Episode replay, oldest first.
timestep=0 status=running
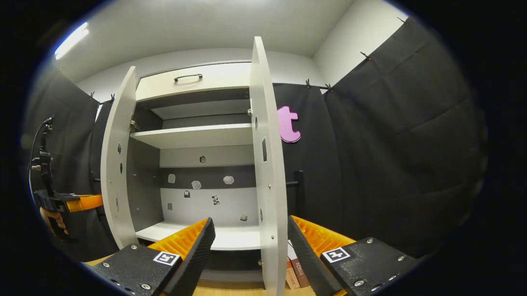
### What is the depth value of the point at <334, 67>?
approximately 70.2 inches

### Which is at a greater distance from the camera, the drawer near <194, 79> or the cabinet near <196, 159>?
the cabinet

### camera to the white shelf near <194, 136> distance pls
approximately 23.0 inches

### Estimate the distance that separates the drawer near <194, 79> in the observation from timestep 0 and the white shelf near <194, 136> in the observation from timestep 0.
approximately 10.7 inches

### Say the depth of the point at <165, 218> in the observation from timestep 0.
approximately 25.8 inches

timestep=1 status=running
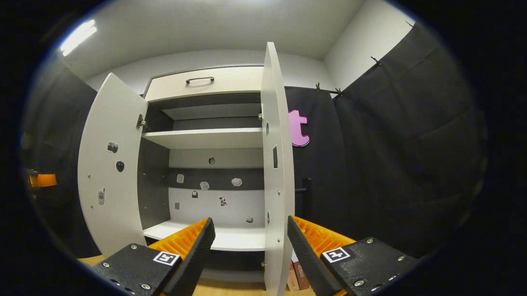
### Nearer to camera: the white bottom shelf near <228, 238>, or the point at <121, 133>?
the point at <121, 133>

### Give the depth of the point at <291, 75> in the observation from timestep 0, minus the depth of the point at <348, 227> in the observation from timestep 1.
45.2 inches

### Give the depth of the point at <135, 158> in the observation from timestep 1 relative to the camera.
approximately 17.8 inches

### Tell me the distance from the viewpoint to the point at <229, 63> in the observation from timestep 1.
approximately 74.2 inches

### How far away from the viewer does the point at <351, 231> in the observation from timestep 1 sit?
approximately 33.0 inches

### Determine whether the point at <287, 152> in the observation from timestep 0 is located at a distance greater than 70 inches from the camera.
no

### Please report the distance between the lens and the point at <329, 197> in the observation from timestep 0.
approximately 39.5 inches

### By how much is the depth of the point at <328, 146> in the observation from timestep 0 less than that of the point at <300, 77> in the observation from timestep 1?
35.8 inches

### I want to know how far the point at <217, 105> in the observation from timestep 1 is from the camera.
approximately 26.4 inches

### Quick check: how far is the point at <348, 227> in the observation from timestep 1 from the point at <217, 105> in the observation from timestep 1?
approximately 49.7 inches

